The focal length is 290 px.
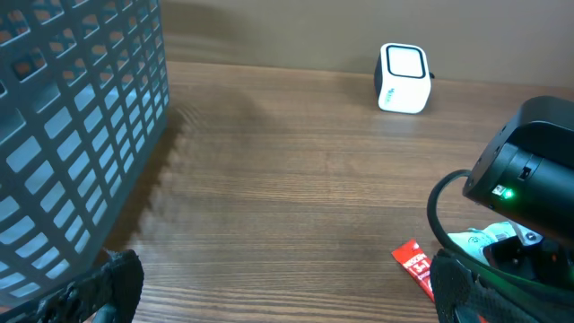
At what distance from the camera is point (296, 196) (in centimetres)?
39.2

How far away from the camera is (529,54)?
637 mm

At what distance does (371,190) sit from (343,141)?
110 millimetres

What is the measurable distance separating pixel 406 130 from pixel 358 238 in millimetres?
258

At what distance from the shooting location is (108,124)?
0.29 m

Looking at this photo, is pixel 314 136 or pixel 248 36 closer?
pixel 314 136

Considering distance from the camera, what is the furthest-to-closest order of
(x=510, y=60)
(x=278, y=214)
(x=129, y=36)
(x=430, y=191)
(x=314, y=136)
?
1. (x=510, y=60)
2. (x=314, y=136)
3. (x=430, y=191)
4. (x=278, y=214)
5. (x=129, y=36)

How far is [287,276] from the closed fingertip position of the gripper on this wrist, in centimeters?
23.4

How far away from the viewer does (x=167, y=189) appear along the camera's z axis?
1.265 ft

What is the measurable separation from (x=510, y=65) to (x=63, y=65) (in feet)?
2.69

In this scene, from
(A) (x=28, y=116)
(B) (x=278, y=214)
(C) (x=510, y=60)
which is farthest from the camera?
(C) (x=510, y=60)

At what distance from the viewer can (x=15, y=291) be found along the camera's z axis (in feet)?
0.75

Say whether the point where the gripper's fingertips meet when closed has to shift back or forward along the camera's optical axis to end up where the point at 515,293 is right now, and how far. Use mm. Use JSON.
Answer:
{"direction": "back", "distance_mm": 31}

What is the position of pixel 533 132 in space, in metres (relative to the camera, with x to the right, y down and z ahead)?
(0.127, -0.016, 0.149)

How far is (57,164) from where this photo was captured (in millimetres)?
220

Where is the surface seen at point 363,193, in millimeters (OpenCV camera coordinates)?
(106, 43, 406)

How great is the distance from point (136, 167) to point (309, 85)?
377 mm

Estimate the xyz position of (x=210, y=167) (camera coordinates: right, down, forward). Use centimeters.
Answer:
(-11.2, 0.7, 42.1)

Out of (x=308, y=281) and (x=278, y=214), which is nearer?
(x=308, y=281)

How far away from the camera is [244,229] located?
351 millimetres

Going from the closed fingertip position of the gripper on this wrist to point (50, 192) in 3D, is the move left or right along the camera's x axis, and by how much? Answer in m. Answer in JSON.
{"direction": "left", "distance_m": 0.177}

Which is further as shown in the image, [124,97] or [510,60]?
[510,60]

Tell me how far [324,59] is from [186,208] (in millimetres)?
458

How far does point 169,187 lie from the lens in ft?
1.28

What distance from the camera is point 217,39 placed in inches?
24.58

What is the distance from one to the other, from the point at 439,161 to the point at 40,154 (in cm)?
49.5

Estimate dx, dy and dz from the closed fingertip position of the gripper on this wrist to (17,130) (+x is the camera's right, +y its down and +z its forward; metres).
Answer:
(-0.169, -0.054, 0.086)
